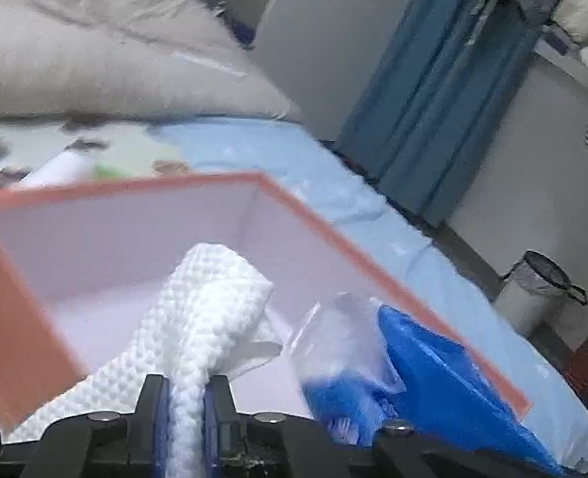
Depth estimate for pixel (123, 145), please. I need it in centimetres. A rough figure will do. Answer: The camera is 75 cm from pixel (123, 145).
If you measured from the camera, how much farther would pixel (545, 123) be than pixel (207, 187) (centimetres)? A rough figure will do. Answer: Pixel (545, 123) is farther by 172 cm.
Of the two, pixel (322, 36) and pixel (281, 300), which one is farther back? Answer: Pixel (322, 36).
How much distance separates the camera from pixel (227, 159) (centimetres)? A rough figure will do. Answer: Roughly 86 cm.
Range to pixel (407, 279) (centimetres)? A rough figure will do. Answer: It's 81 cm away.
